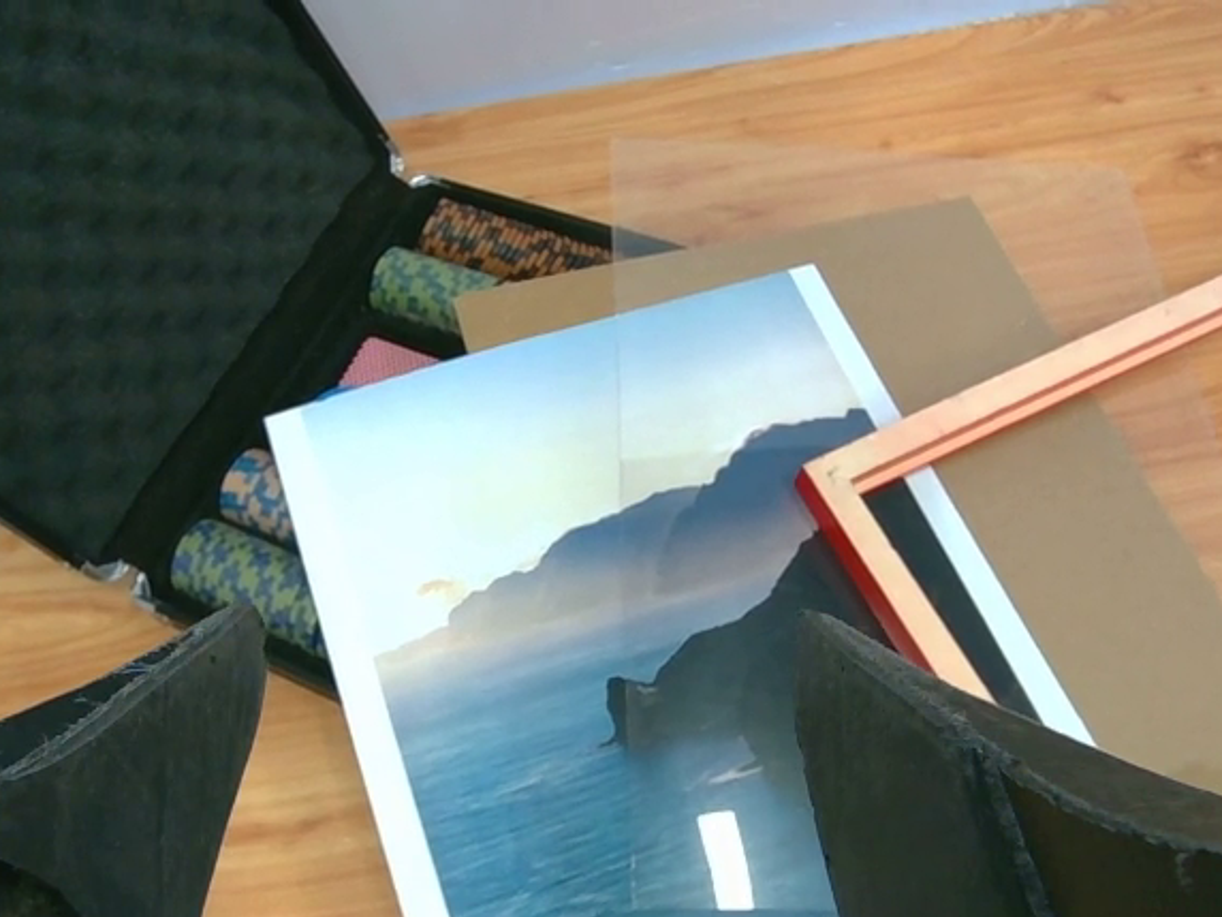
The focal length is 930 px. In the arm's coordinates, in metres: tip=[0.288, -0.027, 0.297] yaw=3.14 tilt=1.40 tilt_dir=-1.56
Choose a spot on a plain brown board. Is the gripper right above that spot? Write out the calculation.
Plain brown board: at (1178, 700)
Going straight down, the gripper lands at: (587, 872)
Gap right in the picture ≈ 0.262 m
Gap up in the picture ≈ 0.071 m
Picture right, in the arm's axes = (cos(yaw), sin(yaw)) = (cos(3.14), sin(3.14)) = (-1.000, 0.002)
Picture up, in the arm's axes = (-sin(yaw), cos(yaw)) = (-0.002, -1.000)
Move = gap right × picture right + gap up × picture up = 0.262 × (-1.000, 0.002) + 0.071 × (-0.002, -1.000) = (-0.262, -0.070) m
New position = tip + move = (0.288, -0.027) + (-0.262, -0.070) = (0.026, -0.097) m
Length of the move = √((-0.262)² + (-0.070)²) = 0.271 m
Lined up (within 0.02 m)? 0.271 ≥ 0.02, so no
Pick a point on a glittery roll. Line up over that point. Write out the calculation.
Glittery roll: at (473, 236)
Going straight down, the gripper lands at: (587, 872)
Gap right in the picture ≈ -0.055 m
Gap up in the picture ≈ 0.336 m
Picture right, in the arm's axes = (cos(yaw), sin(yaw)) = (cos(3.14), sin(3.14)) = (-1.000, 0.002)
Picture up, in the arm's axes = (-sin(yaw), cos(yaw)) = (-0.002, -1.000)
Move = gap right × picture right + gap up × picture up = -0.055 × (-1.000, 0.002) + 0.336 × (-0.002, -1.000) = (0.054, -0.336) m
New position = tip + move = (0.288, -0.027) + (0.054, -0.336) = (0.342, -0.363) m
Length of the move = √(0.054² + (-0.336)²) = 0.340 m
Already lined up (within 0.02 m)? 0.340 ≥ 0.02, so no
